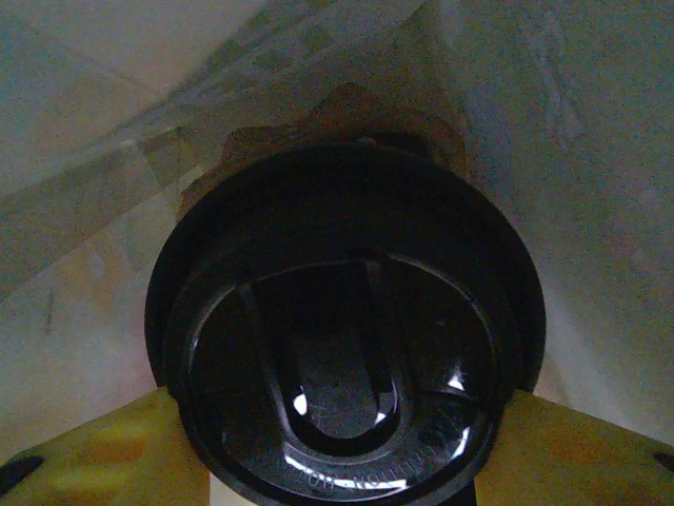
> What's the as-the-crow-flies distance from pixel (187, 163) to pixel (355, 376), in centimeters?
Estimated: 15.6 cm.
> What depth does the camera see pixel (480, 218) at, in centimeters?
It's 8.3 cm away.
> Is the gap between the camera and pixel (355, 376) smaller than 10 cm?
Yes
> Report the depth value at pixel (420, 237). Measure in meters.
About 0.069 m.
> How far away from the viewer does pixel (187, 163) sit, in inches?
7.7 in or so.
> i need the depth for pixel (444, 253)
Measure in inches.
Approximately 2.7 in.
